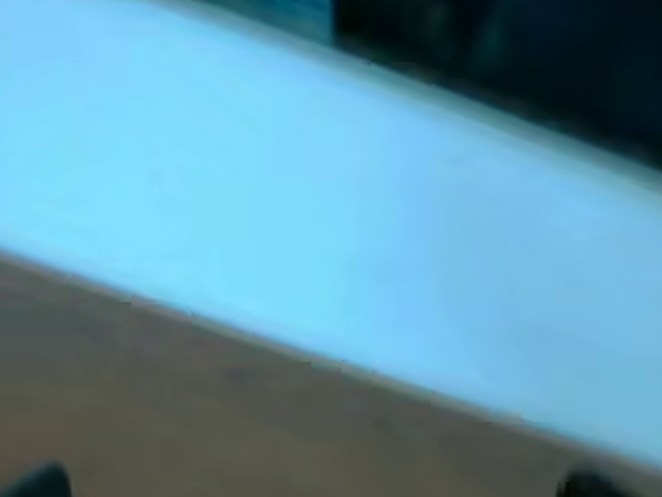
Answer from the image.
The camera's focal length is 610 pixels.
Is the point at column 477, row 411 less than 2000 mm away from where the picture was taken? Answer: yes
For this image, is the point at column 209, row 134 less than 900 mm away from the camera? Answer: yes
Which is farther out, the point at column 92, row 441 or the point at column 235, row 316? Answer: point at column 235, row 316
